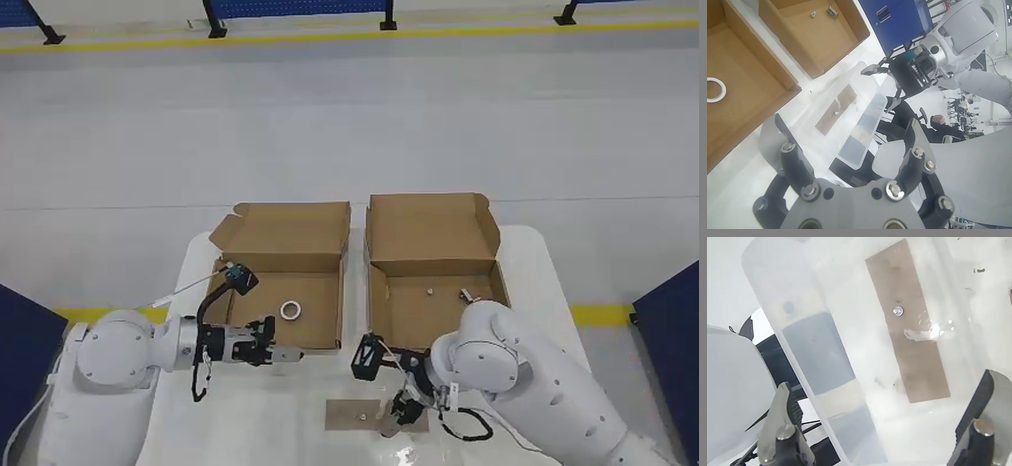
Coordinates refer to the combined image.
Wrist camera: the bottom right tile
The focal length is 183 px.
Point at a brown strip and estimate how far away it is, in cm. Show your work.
Location: (912, 362)
Edges: (885, 248), (931, 400)
Size in pixels = √((931 - 885)² + (400 - 248)²) = 159 px
Actual size ≈ 21.6 cm
Depth = focal length × actual size / size in pixels = 183 × 21.6 / 159 = 24.9 cm
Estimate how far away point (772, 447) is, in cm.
8.0
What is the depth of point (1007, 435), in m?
0.07
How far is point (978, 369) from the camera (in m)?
0.24
